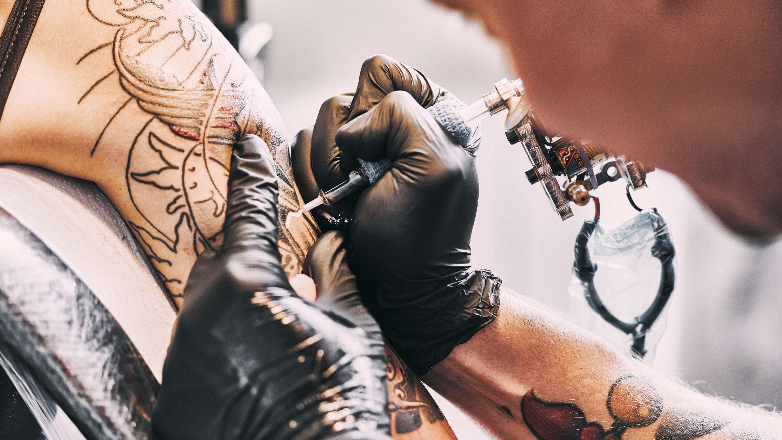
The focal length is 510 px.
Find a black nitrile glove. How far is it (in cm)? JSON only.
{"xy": [402, 211], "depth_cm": 19.9}
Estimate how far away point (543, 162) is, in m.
0.213
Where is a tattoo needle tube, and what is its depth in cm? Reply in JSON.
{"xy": [450, 123], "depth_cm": 21.7}
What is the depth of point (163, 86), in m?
0.196
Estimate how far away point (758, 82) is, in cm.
11.7
